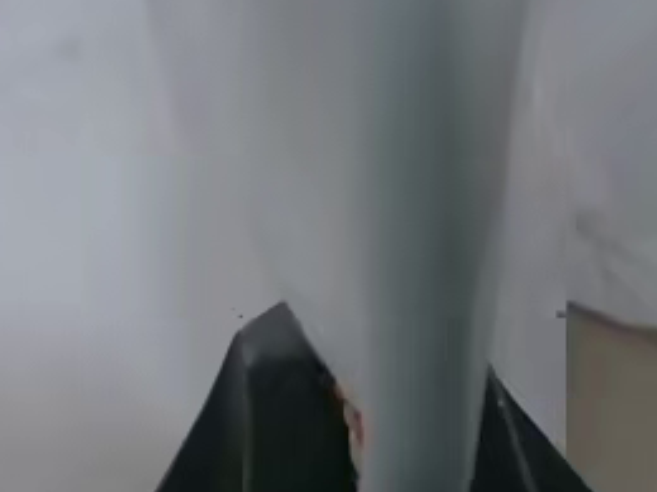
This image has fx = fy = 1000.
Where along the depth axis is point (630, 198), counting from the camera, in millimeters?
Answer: 171 mm.
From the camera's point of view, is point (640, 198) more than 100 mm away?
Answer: Yep.
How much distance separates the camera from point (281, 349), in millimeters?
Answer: 76 mm.
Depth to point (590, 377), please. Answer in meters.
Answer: 0.168 m.
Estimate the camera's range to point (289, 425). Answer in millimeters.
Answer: 70 mm.
